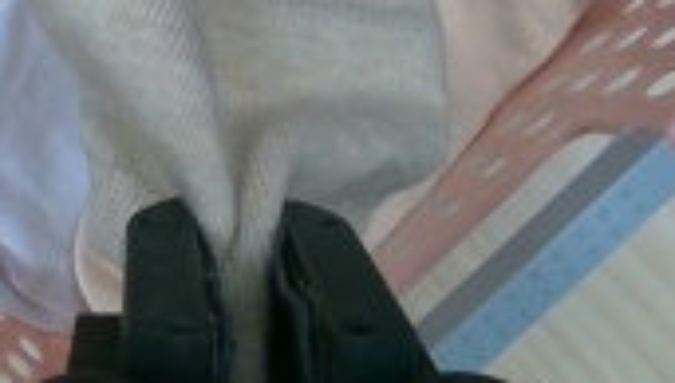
Let me know the depth of the spot at (483, 140). (in meters) Number only. Answer: 0.246
The spot at (459, 84) closer than 0.1 meters to the lens? Answer: no
Find the distance between the spot at (483, 140) and the spot at (530, 33). (in meters) Number only. Answer: 0.033
Quick one: depth of the spot at (546, 13)? (in meters) Number only. Answer: 0.252
Distance of the spot at (530, 33) from the lens? (in meters) Number only. Answer: 0.253
Given the spot at (140, 69) and the spot at (29, 329), return the one farther from the camera. Answer: spot at (29, 329)
